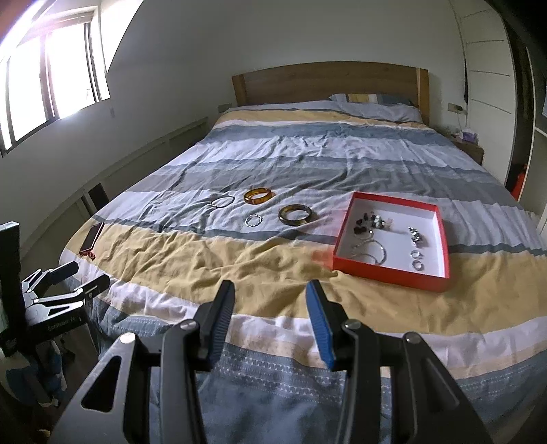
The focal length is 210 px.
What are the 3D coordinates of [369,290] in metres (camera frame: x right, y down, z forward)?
(0.153, 0.094, 0.290)

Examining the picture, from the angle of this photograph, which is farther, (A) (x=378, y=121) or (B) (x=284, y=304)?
(A) (x=378, y=121)

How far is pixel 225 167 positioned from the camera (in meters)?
0.781

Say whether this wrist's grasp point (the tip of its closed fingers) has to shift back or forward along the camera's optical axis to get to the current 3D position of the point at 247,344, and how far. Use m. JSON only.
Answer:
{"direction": "forward", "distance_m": 0.117}

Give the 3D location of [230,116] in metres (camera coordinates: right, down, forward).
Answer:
(-0.327, -0.928, 1.518)

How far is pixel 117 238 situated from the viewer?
0.514m

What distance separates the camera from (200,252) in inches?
16.01

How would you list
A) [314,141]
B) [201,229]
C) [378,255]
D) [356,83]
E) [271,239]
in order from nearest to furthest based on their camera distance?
[378,255]
[271,239]
[201,229]
[314,141]
[356,83]

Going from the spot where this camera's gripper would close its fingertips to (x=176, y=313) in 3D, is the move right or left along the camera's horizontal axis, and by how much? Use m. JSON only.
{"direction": "left", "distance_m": 0.157}

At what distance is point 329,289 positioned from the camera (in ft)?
0.992

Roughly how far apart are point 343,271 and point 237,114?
62.98 inches

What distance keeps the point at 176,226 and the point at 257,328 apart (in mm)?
372

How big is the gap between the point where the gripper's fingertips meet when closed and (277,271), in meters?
0.224

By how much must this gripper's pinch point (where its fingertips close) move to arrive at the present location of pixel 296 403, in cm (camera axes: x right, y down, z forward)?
(2.8, 16.3, 4.9)

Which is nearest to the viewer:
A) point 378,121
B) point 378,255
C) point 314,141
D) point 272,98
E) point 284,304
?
point 284,304

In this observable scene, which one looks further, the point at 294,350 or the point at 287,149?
the point at 287,149

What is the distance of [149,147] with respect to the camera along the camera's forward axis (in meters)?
1.457

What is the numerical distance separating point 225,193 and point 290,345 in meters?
0.483

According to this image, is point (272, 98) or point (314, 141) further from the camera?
point (272, 98)

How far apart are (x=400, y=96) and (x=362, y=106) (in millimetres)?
447

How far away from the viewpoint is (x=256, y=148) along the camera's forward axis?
937 millimetres

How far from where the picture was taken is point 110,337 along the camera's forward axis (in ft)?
0.928

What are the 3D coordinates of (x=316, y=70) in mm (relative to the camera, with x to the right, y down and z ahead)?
(404, -1399, 1428)

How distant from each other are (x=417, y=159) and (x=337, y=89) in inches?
50.09

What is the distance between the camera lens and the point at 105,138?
105.1cm

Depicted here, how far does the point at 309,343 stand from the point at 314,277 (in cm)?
11.6

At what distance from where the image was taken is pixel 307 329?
0.842ft
